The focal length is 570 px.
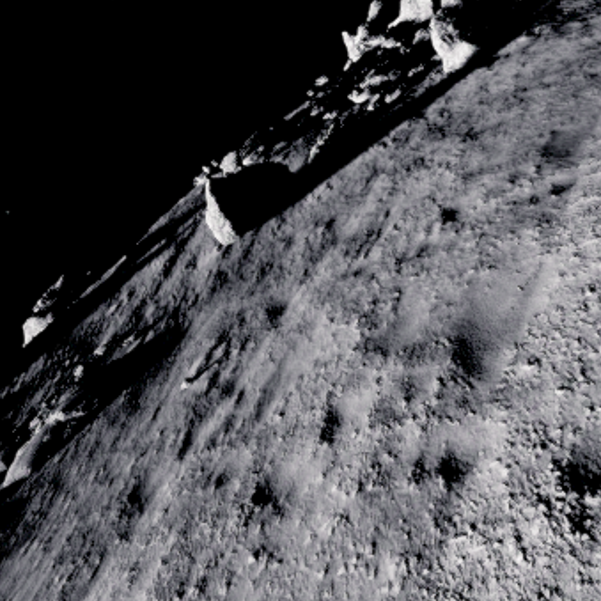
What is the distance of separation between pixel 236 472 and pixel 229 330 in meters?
5.54

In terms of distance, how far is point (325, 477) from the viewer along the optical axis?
6068 millimetres

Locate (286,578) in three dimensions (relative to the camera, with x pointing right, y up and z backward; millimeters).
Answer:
(-82, -2331, -5327)

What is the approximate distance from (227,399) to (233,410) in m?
0.62

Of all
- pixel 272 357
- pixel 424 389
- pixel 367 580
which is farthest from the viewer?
pixel 272 357

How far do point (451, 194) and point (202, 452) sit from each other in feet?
19.2

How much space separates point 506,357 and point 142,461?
7.78m

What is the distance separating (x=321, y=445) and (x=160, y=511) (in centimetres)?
339

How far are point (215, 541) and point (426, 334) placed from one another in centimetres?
325

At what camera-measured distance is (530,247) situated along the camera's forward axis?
635 centimetres

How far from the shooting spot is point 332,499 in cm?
569

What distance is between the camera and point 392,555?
4.50 meters

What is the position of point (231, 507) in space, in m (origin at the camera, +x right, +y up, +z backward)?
(-0.75, -2.34, -7.18)

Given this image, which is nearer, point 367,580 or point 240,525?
point 367,580

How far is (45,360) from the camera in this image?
2144cm

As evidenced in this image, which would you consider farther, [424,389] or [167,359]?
[167,359]

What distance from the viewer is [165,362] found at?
14.5 metres

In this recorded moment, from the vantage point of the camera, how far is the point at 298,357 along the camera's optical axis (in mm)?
9223

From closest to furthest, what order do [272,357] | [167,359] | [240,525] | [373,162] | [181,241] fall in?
[240,525]
[272,357]
[167,359]
[373,162]
[181,241]

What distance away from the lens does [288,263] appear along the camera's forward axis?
1385cm

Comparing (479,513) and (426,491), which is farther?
(426,491)

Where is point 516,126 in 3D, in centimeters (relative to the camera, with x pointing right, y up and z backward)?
(408, 328, -995)

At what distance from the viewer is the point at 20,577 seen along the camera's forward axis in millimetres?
11053
